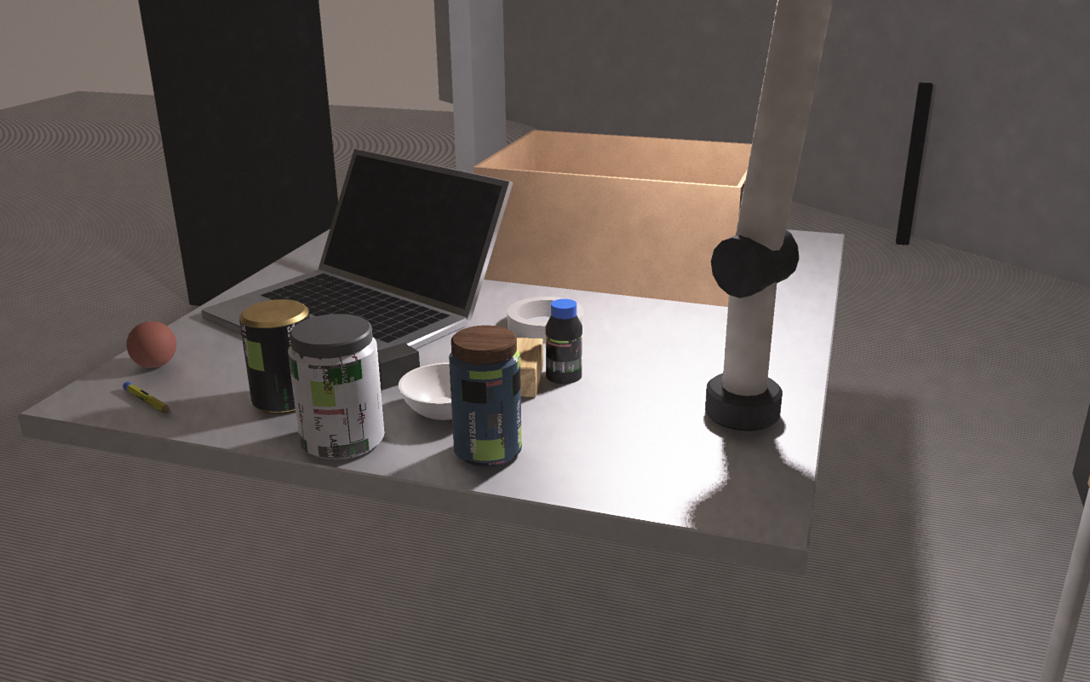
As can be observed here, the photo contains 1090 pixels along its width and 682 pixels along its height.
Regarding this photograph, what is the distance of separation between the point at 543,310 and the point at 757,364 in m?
0.384

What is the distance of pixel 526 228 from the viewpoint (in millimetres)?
1409

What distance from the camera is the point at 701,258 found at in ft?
4.402

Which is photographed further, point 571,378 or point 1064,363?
point 1064,363

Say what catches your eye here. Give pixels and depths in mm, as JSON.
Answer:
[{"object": "laptop", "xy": [397, 251], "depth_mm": 1389}]

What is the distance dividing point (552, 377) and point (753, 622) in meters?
0.779

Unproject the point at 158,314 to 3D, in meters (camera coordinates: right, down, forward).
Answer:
(-1.176, -0.082, 2.977)

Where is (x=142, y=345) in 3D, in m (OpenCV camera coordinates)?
(-0.477, 0.006, 1.159)

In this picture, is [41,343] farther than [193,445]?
Yes

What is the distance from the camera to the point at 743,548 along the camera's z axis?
2.852 feet

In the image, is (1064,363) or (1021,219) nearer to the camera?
(1064,363)

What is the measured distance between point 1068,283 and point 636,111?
2175 millimetres

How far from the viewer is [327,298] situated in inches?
53.64

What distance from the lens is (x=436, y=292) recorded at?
4.381 feet

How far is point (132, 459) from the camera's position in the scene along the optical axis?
2199 millimetres

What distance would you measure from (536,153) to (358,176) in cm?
32.2

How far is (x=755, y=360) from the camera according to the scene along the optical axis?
1021 millimetres

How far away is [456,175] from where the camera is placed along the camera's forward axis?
134.8cm
